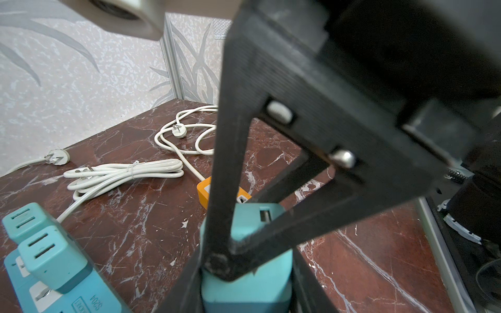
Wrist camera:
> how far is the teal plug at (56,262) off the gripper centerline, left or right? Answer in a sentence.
The lateral shift required before the jaws line up with the teal plug at (56,262) is 16.6 cm left.
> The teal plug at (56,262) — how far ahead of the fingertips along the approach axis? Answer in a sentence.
Along where the gripper points, the separation between its tips and the teal plug at (56,262) is 3.3 cm.
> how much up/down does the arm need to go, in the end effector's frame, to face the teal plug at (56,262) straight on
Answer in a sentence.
In the gripper's frame, the teal plug at (56,262) sits relative to its pointing line, up or down, at 5.7 cm down.
